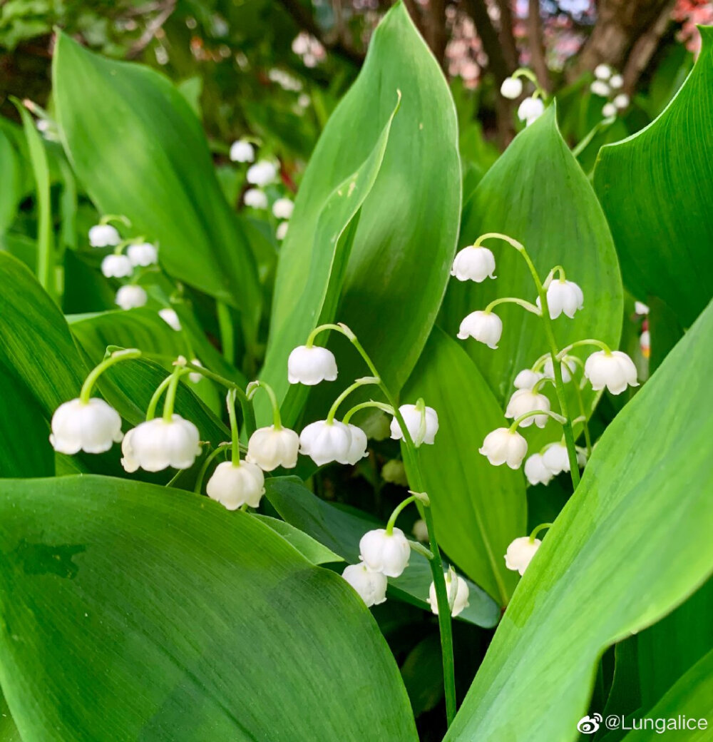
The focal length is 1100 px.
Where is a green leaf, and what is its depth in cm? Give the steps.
Position in the image: (152, 169)
Edges: (59, 33), (257, 316)
Size in the image = √((257 − 59)² + (316 − 33)²) = 345 px
True size ≈ 7.5 cm
Distance = focal length × true size / size in the image = 1100 × 7.5 / 345 = 23.9 cm
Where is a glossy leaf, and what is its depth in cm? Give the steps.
Position in the image: (468, 471)
Edges: (436, 327), (501, 603)
Size in the image = √((501 − 436)² + (603 − 327)²) = 284 px
True size ≈ 4.7 cm
Distance = focal length × true size / size in the image = 1100 × 4.7 / 284 = 18.2 cm
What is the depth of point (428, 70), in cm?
19.4
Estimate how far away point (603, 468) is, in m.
0.134
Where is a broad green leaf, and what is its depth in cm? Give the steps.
Position in the image: (550, 240)
Edges: (539, 439), (547, 109)
Size in the image = √((547 − 539)² + (439 − 109)²) = 330 px
True size ≈ 5.6 cm
Distance = focal length × true size / size in the image = 1100 × 5.6 / 330 = 18.7 cm
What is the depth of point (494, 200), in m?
0.188
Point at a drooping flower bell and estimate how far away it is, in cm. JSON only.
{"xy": [85, 427], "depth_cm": 13.3}
